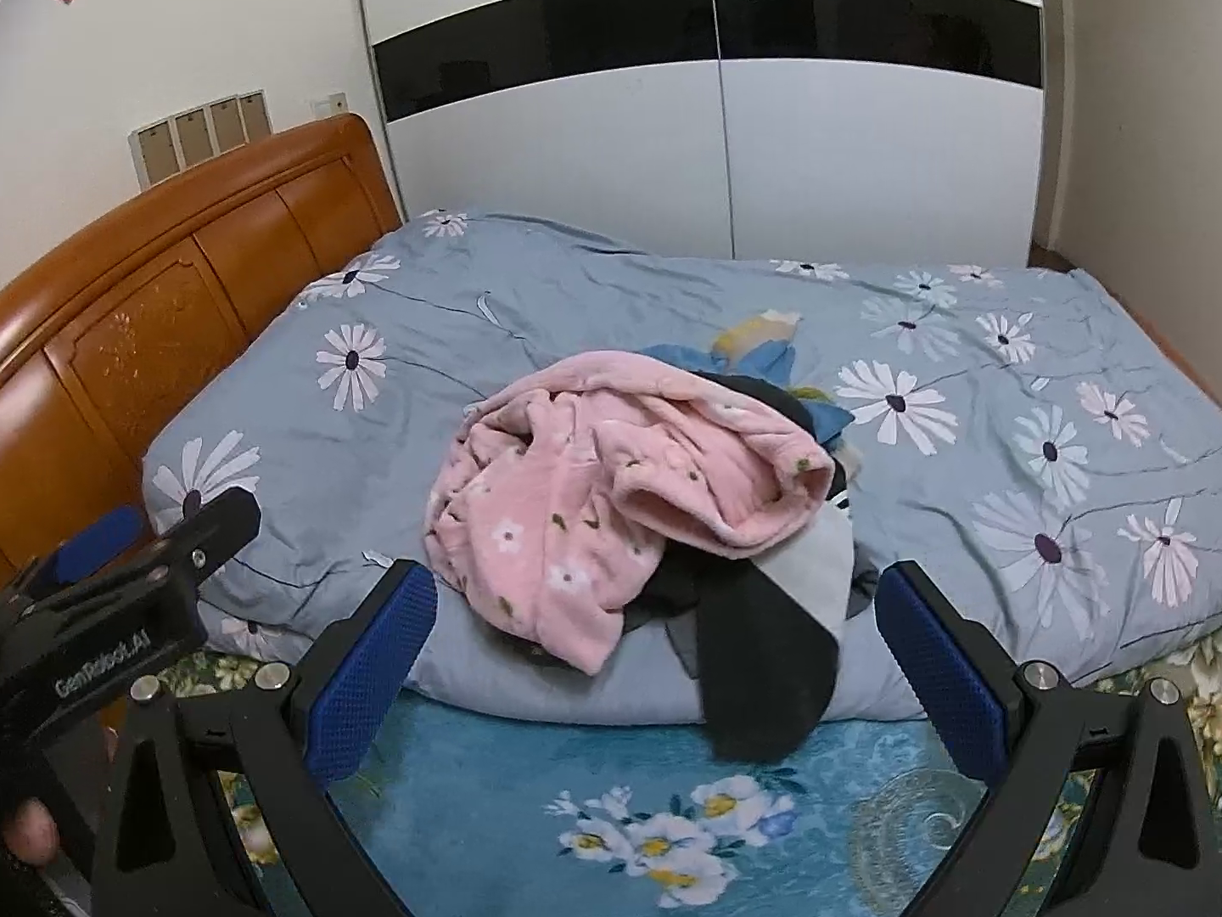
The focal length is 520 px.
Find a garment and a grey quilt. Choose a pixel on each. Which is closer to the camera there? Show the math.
Garment: pixel (558, 496), depth ≈ 50.4 cm
Grey quilt: pixel (1072, 492), depth ≈ 56.5 cm
Compare the depths: 50.4 < 56.5
Answer: garment
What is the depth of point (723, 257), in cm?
147.8
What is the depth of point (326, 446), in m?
0.633
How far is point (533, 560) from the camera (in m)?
0.470
